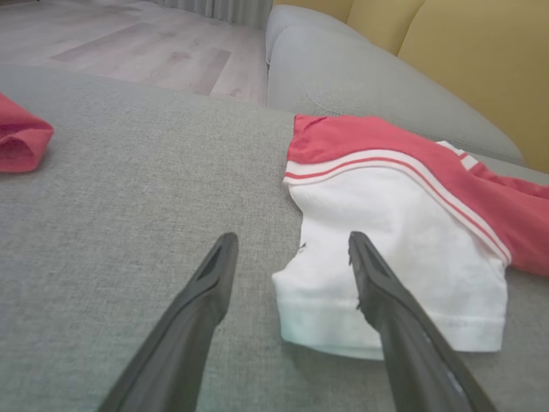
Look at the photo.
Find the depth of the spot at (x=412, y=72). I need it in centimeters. about 90.2 centimetres
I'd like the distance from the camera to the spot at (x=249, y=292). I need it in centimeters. about 13.2 centimetres
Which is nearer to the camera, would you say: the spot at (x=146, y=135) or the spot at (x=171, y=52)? the spot at (x=146, y=135)
